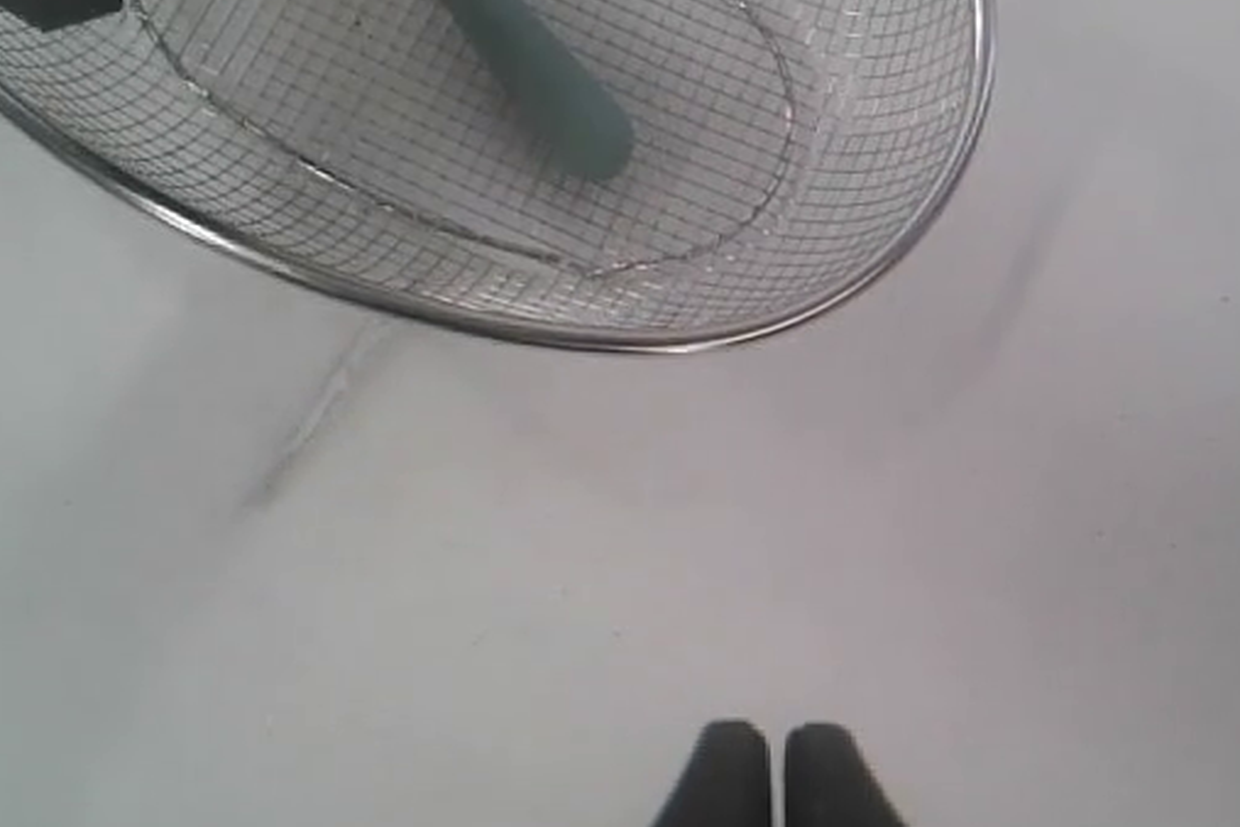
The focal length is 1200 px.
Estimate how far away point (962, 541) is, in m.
0.37
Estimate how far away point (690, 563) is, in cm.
35.7
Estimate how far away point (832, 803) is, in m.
0.10
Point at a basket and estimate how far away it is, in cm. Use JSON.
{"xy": [950, 184], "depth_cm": 31.7}
